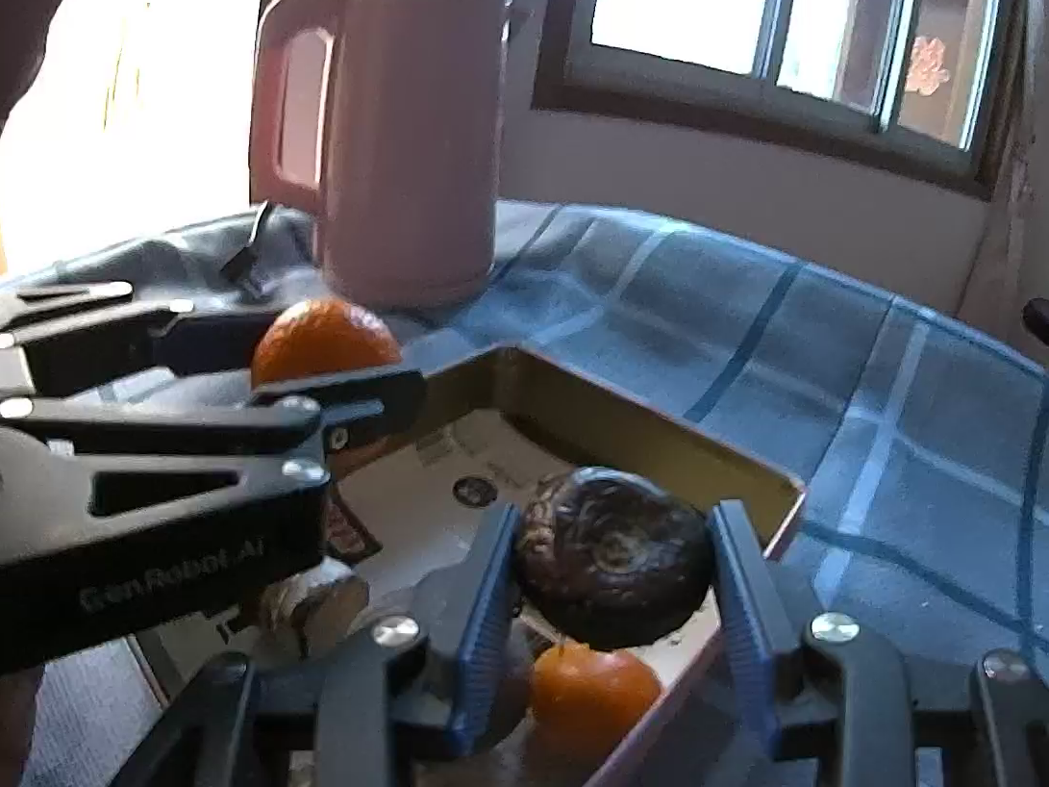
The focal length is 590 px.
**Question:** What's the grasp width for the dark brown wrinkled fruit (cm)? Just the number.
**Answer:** 3.7

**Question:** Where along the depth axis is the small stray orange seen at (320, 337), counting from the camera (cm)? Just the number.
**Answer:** 14.5

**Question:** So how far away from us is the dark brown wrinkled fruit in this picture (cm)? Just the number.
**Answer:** 10.3

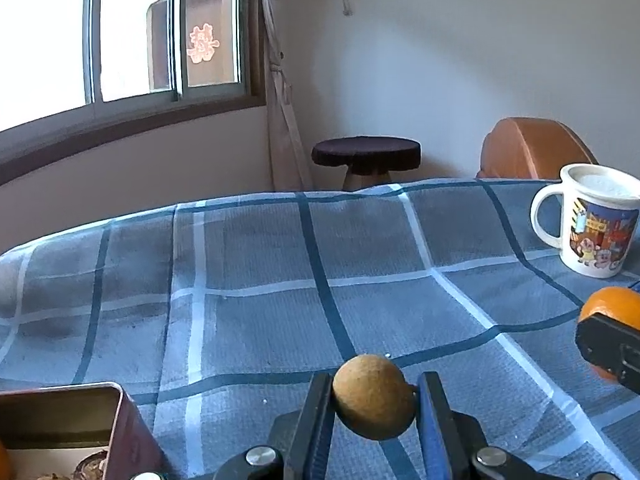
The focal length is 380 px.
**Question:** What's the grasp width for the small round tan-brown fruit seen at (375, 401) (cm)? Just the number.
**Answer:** 2.2

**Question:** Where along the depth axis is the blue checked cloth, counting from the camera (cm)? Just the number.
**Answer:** 28.3

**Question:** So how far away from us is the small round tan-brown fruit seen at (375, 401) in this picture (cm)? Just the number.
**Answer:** 10.4

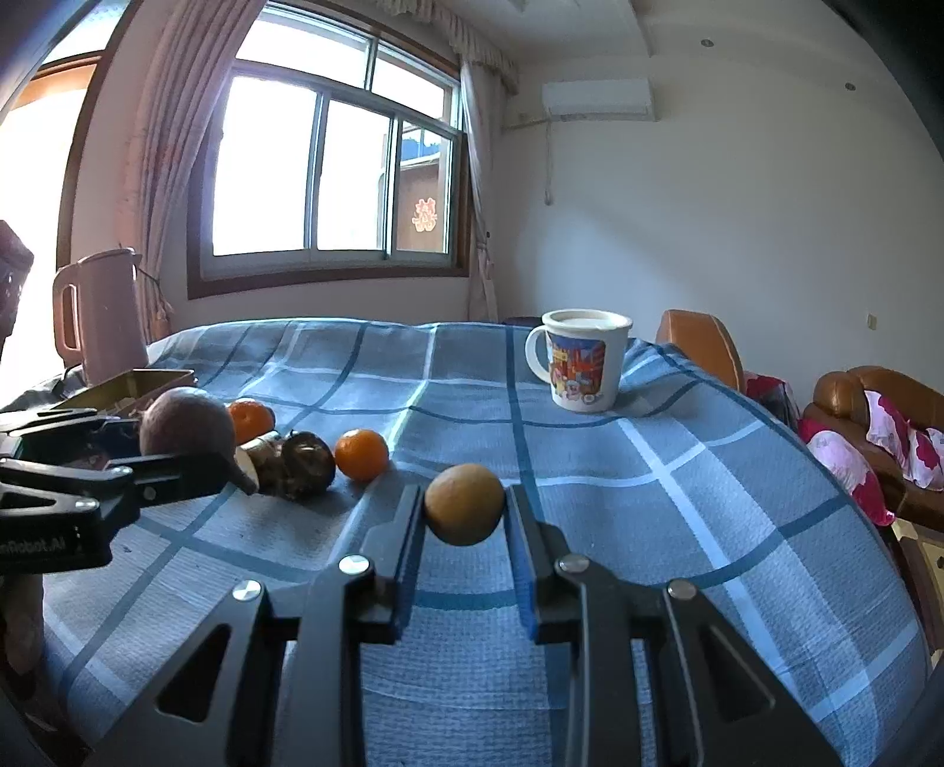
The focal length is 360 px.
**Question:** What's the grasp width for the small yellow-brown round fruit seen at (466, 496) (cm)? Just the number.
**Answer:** 2.5

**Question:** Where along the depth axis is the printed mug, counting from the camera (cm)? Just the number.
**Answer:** 33.4

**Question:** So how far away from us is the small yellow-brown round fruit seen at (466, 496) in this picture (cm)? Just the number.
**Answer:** 10.9

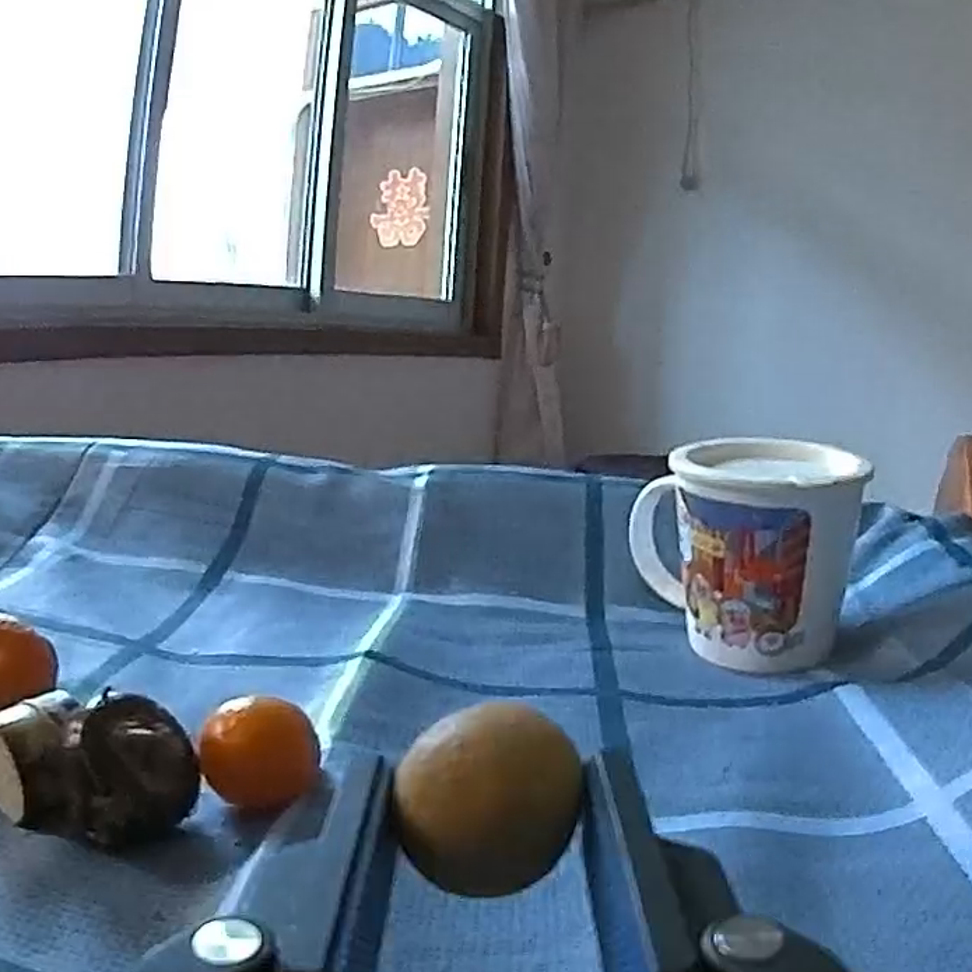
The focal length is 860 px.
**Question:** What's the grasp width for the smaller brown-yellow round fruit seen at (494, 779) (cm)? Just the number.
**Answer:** 2.5

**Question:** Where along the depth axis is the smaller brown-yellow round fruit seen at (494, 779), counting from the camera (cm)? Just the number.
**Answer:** 10.9

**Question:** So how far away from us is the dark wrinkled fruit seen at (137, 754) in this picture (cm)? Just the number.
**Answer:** 21.6

